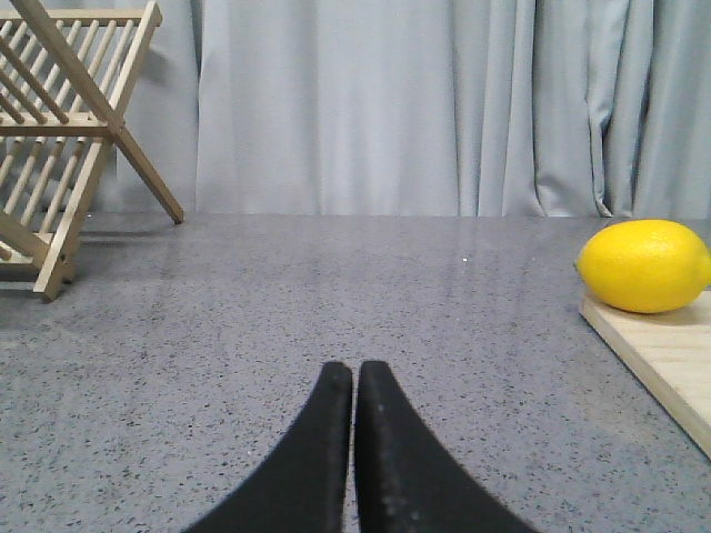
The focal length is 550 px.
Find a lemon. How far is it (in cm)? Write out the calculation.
Location: (640, 265)
Endpoints: (643, 220), (643, 312)
Apparent span = 312 - 220 = 92 px
True span ~ 6.5 cm
Distance = focal length * true span / apparent span = 550 * 6.5 / 92 = 38.9 cm
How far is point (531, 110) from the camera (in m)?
0.723
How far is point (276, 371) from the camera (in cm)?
35.7
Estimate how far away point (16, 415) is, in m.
0.310
